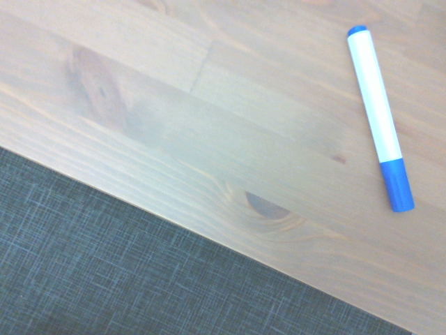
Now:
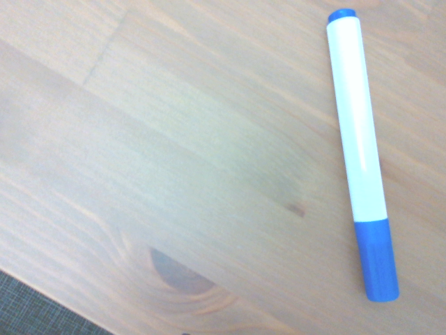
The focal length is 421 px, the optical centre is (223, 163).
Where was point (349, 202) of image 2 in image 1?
[374, 151]
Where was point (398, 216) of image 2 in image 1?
[409, 157]
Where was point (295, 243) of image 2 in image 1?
[341, 182]
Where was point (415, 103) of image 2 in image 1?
[413, 81]
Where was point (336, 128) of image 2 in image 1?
[360, 103]
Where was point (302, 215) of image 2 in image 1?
[343, 163]
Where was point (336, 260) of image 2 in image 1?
[370, 191]
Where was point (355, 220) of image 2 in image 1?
[380, 161]
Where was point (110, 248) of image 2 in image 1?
[220, 194]
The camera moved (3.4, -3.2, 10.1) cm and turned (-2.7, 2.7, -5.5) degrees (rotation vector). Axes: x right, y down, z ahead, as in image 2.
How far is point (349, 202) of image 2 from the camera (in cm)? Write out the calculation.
In image 1: (374, 151)
Lens distortion: small
Without the rotation = (374, 151) rotated by (2.7, -2.7, 5.5) degrees = (354, 145)
Parallax in y = 145 - 202 = -57 px
Pixels from centre = 145 - 163 = -18 px
Depth = (focal length * move down - pixels from centre * move ahead) / parallax = (421 * (-3.2) - (-18) * 10.1) / (-57) = (-1347.2 - (-181.8)) / (-57) = -1165.4 / (-57) = 20.4 cm
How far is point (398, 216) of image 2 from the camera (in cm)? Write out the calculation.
In image 1: (409, 157)
Lens distortion: small
Without the rotation = (409, 157) rotated by (2.7, -2.7, 5.5) degrees = (387, 154)
Parallax in y = 154 - 216 = -62 px
Pixels from centre = 154 - 163 = -9 px
Depth = (focal length * move down - pixels from centre * move ahead) / parallax = (421 * (-3.2) - (-9) * 10.1) / (-62) = (-1347.2 - (-90.9)) / (-62) = -1256.3 / (-62) = 20.3 cm
